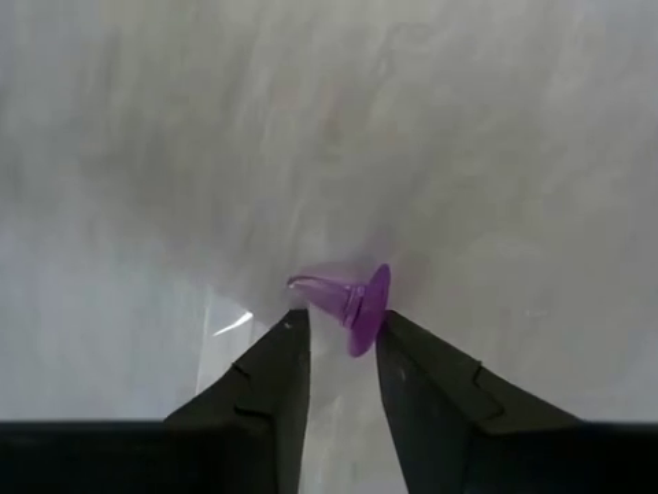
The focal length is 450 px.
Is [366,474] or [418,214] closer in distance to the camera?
[418,214]

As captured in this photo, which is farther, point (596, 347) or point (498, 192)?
point (596, 347)

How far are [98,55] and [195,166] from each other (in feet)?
0.084

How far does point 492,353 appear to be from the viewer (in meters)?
0.126

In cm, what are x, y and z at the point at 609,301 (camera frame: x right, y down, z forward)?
(7.6, 1.5, 12.5)

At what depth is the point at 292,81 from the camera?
0.277ft

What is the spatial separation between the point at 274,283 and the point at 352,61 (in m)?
0.051

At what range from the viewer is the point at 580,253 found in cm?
11.6

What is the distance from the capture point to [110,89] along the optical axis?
0.260 feet

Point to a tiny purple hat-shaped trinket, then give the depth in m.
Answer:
(361,298), 0.107 m

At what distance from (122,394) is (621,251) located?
13.3 cm

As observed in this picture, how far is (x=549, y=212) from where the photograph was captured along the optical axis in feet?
0.355

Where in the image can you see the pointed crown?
(320, 287)

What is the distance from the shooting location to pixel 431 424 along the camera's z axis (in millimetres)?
73

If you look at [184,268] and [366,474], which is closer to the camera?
[184,268]

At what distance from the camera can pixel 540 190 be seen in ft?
0.345

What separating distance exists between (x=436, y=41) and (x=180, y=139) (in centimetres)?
5.3

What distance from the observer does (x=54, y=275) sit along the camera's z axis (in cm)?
9.3

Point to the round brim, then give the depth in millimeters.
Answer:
[359,340], 113 millimeters

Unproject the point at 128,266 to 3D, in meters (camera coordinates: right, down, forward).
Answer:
(-0.044, 0.004, 0.095)
